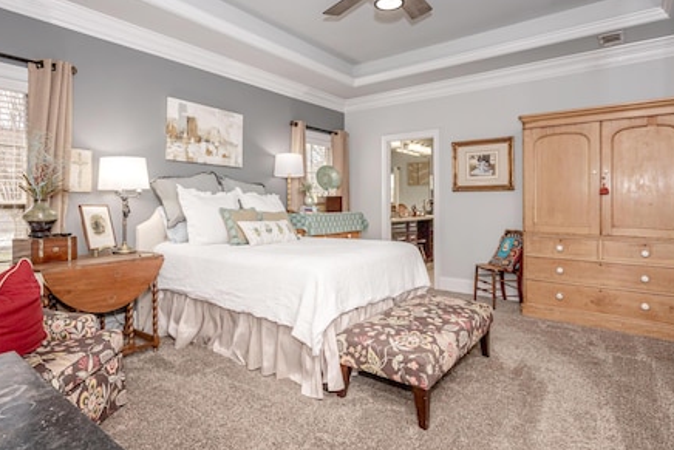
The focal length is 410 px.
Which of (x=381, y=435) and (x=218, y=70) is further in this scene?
(x=218, y=70)

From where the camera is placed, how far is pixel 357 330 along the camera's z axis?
7.50 feet

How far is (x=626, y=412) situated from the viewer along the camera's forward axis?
2.16 meters

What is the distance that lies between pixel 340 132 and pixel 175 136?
245 cm

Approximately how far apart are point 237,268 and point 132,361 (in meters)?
0.96

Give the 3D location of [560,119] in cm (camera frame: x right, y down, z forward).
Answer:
(200, -95, 372)

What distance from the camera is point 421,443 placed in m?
1.88

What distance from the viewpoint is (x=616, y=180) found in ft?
11.5

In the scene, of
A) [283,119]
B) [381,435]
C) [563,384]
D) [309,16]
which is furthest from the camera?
[283,119]

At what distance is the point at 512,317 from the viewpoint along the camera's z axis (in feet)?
12.5

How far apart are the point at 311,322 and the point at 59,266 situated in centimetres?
156

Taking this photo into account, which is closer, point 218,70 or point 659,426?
point 659,426

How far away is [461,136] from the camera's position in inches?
189

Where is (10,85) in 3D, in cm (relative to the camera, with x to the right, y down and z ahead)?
(-220, -93, 265)

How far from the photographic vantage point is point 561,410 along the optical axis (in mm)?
2169

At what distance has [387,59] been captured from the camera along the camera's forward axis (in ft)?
15.5

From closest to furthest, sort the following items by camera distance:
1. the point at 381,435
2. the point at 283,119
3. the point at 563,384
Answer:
the point at 381,435 < the point at 563,384 < the point at 283,119

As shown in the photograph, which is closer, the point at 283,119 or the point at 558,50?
the point at 558,50

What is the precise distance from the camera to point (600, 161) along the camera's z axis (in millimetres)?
3571

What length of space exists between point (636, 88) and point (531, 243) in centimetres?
173

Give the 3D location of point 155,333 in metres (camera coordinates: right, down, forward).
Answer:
(-1.30, 0.77, 2.88)

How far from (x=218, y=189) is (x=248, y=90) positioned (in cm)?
121

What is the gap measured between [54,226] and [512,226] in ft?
13.9
